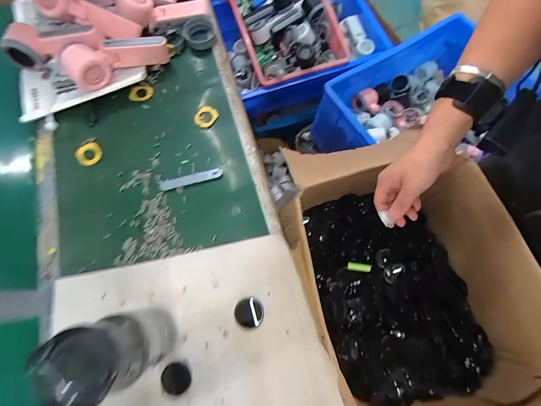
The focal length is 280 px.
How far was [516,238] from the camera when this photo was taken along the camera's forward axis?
0.438 meters

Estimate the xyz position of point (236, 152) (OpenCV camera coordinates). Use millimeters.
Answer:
(-56, -83, 446)

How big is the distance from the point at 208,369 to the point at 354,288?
0.356m

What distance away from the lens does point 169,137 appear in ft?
1.495

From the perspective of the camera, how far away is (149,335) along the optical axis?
27.9 centimetres

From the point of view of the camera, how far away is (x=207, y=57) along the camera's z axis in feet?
1.673

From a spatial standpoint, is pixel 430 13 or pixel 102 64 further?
pixel 430 13

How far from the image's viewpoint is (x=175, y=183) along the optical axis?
423 mm

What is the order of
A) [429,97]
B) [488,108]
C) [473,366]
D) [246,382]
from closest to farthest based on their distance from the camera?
1. [488,108]
2. [246,382]
3. [473,366]
4. [429,97]

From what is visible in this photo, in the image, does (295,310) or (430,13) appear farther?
(430,13)

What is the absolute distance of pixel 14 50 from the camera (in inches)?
17.18

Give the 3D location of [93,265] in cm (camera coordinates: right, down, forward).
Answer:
(-25.2, 8.9, 38.9)

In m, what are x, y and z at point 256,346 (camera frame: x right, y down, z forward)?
(-0.019, 0.182, 0.355)

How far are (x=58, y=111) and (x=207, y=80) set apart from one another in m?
0.253

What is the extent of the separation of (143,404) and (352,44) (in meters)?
1.080

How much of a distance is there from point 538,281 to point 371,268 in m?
0.259

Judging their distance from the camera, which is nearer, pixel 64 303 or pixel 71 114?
pixel 64 303

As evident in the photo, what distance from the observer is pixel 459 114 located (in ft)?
1.021

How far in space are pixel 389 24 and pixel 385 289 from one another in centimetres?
154.9

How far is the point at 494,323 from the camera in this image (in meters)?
0.489

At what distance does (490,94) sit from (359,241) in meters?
0.377

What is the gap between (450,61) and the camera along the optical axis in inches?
36.31

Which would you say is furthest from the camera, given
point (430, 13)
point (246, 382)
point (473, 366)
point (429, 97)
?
point (430, 13)
